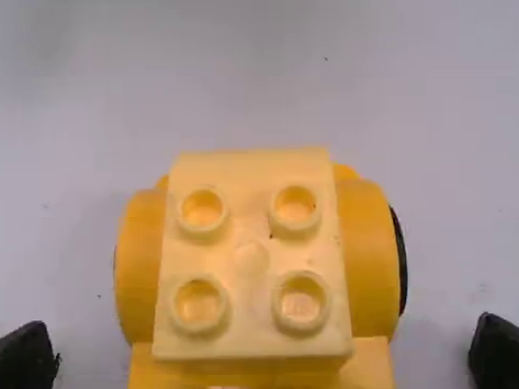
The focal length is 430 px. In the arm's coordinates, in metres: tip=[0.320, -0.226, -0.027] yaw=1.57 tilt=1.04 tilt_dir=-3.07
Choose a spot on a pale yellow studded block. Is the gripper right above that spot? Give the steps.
Pale yellow studded block: at (251, 260)
Spot straight below the gripper: (261, 341)
Error right in the image ≈ 0.002 m
Error up in the image ≈ 0.007 m
Image right, in the arm's axes = (cos(yaw), sin(yaw)) = (cos(1.57), sin(1.57)) = (0.001, 1.000)
Image up, in the arm's axes = (-sin(yaw), cos(yaw)) = (-1.000, 0.001)
Move = error right × image right + error up × image up = 0.002 × (0.001, 1.000) + 0.007 × (-1.000, 0.001) = (-0.007, 0.002) m
New position = tip + move = (0.320, -0.226) + (-0.007, 0.002) = (0.313, -0.224) m
Length of the move = √((-0.007)² + 0.002²) = 0.007 m
Lined up (within 0.02 m)? 0.007 < 0.02, so yes
